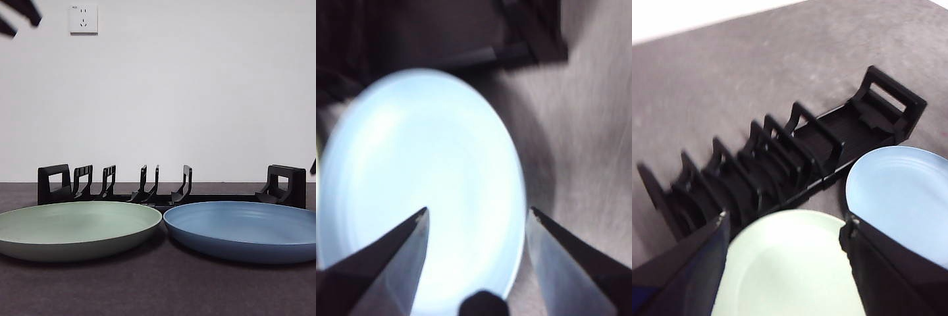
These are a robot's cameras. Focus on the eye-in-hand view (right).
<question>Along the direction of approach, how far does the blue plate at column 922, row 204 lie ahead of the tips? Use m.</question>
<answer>The forward offset of the blue plate at column 922, row 204 from the gripper's fingertips along the gripper's axis is 0.300 meters.</answer>
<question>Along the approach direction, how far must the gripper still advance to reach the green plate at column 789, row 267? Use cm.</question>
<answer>Ignoring sideways offset, the green plate at column 789, row 267 is ahead of the fingertips along the tool axis by 20.5 centimeters.</answer>
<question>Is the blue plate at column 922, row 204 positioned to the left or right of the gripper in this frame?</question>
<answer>In the photo, the blue plate at column 922, row 204 is found to the right of the gripper.</answer>
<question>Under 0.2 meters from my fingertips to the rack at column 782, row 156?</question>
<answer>nope</answer>
